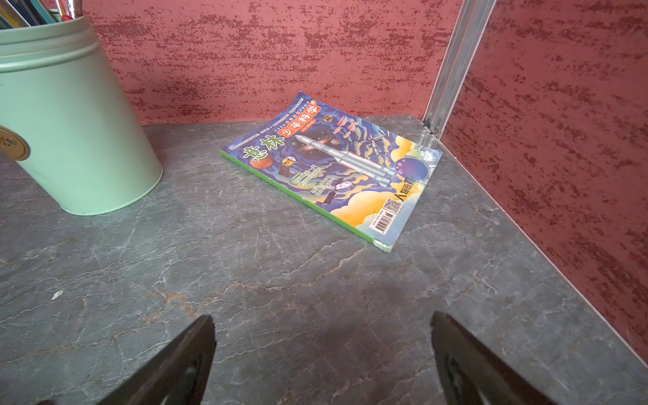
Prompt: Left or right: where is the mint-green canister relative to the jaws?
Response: Left.

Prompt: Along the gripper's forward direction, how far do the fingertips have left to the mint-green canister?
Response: 0.136 m.

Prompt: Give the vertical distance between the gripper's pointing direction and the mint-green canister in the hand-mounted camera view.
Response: Up by 0.059 m.

